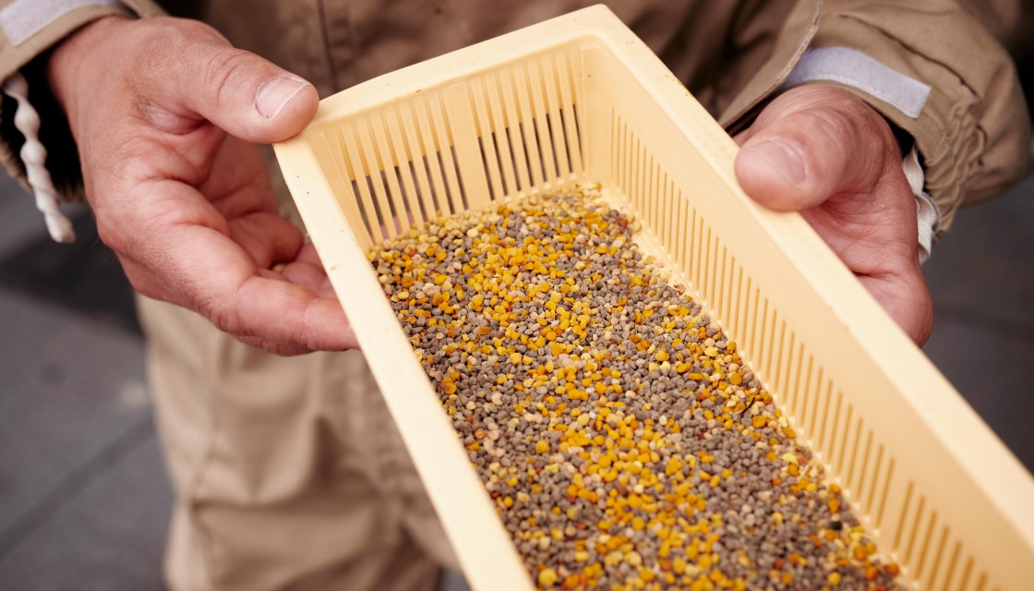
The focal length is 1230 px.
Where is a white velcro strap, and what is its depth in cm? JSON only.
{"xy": [861, 77], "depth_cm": 68.5}
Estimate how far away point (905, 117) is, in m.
0.680
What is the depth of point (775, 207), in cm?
57.1
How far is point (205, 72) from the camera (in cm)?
64.5
